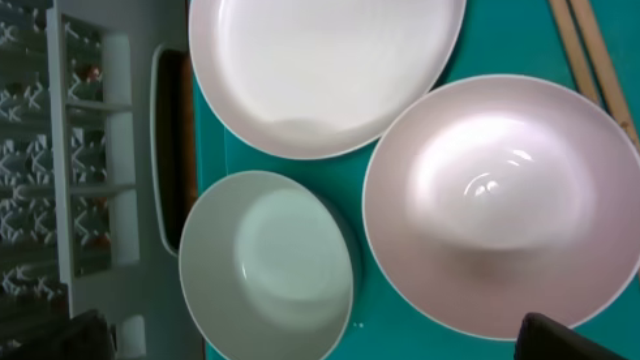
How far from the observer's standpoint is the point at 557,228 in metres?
0.22

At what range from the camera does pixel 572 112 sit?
0.19 metres

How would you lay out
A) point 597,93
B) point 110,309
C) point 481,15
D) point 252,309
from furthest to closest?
point 252,309 > point 110,309 > point 481,15 > point 597,93

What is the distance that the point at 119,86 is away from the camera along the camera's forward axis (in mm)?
276

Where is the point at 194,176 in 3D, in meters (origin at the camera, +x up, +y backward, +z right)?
(0.003, -0.327, -0.097)

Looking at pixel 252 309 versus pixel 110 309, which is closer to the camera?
pixel 110 309

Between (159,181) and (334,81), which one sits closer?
(334,81)

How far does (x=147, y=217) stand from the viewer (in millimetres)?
289

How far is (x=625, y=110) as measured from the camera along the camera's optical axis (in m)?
0.21

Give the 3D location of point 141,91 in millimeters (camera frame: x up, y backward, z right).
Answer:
(61, -290, -124)

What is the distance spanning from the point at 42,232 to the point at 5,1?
0.21m

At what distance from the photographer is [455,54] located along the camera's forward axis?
0.795 feet

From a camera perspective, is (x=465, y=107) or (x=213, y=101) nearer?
(x=465, y=107)

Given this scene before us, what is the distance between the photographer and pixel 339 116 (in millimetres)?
270

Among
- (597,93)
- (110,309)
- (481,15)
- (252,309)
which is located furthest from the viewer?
(252,309)

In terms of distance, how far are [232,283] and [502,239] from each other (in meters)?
0.18

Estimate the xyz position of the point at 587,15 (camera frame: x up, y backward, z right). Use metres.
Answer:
(0.083, -0.212, 0.133)

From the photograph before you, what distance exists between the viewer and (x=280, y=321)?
0.29 m

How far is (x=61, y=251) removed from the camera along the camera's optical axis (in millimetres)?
242

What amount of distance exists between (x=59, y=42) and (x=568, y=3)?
281 millimetres

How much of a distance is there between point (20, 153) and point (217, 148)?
0.734 ft

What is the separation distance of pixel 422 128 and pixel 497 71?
5.6cm

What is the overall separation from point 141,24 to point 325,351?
0.24 metres
